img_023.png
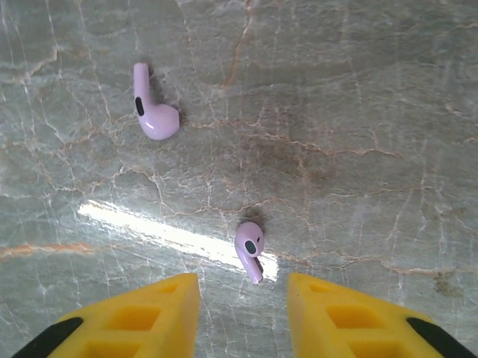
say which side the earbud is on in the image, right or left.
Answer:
left
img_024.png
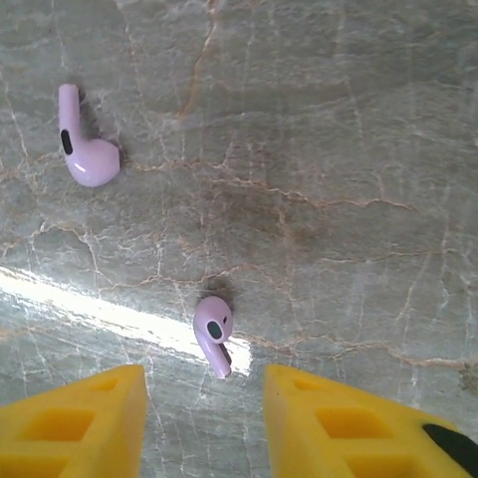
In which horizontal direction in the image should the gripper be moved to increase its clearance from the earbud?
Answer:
right
